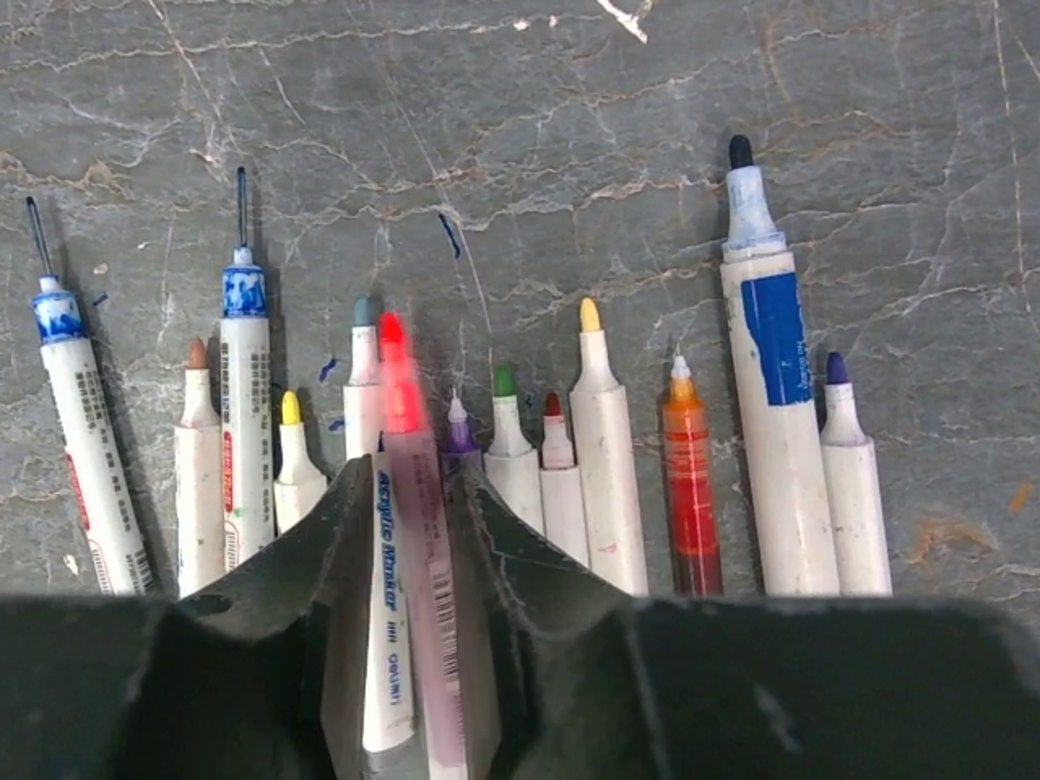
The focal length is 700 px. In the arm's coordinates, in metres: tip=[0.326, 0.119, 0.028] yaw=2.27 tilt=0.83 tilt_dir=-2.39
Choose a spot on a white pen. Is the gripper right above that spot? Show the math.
White pen: pixel (598, 402)
Going straight down, the gripper lands at: (414, 467)
Gap right in the picture ≈ 0.041 m
Gap up in the picture ≈ 0.014 m
Picture right, in the arm's axes = (cos(yaw), sin(yaw)) = (cos(2.27), sin(2.27)) = (-0.644, 0.765)
Picture up, in the arm's axes = (-sin(yaw), cos(yaw)) = (-0.765, -0.644)
Move = gap right * picture right + gap up * picture up = 0.041 * (-0.644, 0.765) + 0.014 * (-0.765, -0.644) = (-0.037, 0.022) m
Goal = tip + move = (0.326, 0.119) + (-0.037, 0.022) = (0.289, 0.141) m
Length of the move = sqrt((-0.037)^2 + 0.022^2) = 0.043 m
Lined up (within 0.02 m)? 0.043 >= 0.02, so no
